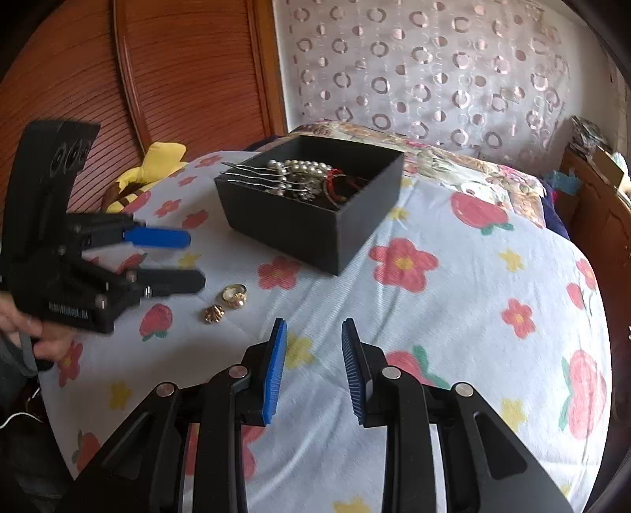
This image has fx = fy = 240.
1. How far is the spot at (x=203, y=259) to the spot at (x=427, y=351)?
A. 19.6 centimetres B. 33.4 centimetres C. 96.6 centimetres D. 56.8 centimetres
A.
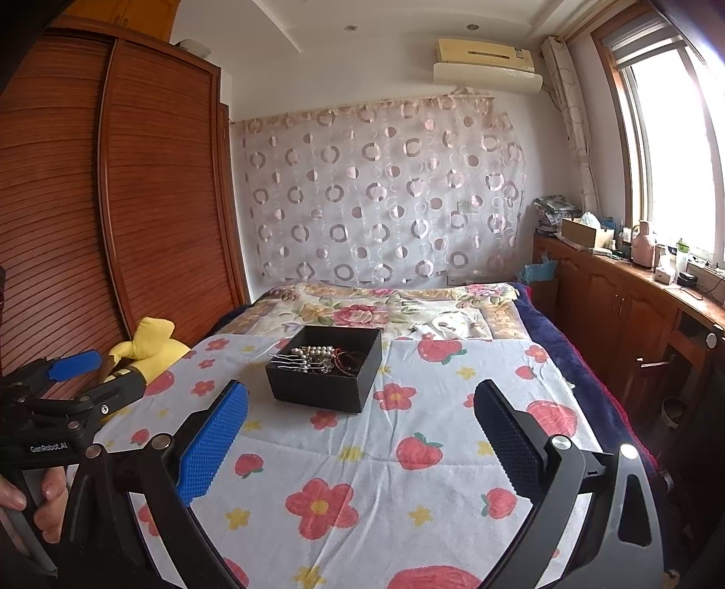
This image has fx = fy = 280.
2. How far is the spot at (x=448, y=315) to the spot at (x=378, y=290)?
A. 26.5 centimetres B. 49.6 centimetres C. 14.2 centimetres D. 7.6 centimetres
B.
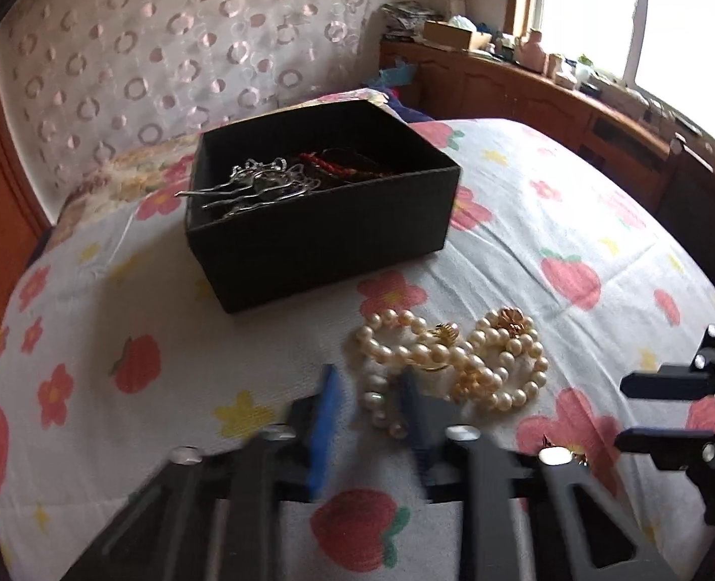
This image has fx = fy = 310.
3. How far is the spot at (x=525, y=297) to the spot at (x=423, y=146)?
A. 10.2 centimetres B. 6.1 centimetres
A.
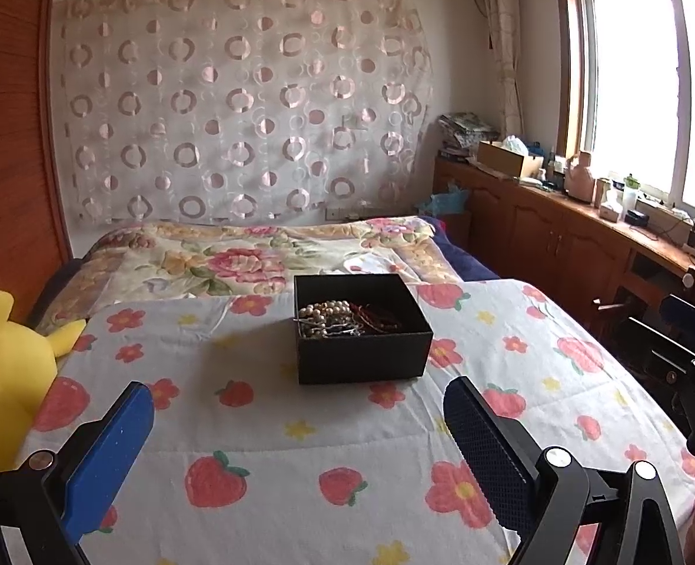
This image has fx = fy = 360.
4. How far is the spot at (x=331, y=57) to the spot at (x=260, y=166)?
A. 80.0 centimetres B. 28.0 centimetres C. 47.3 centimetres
A.
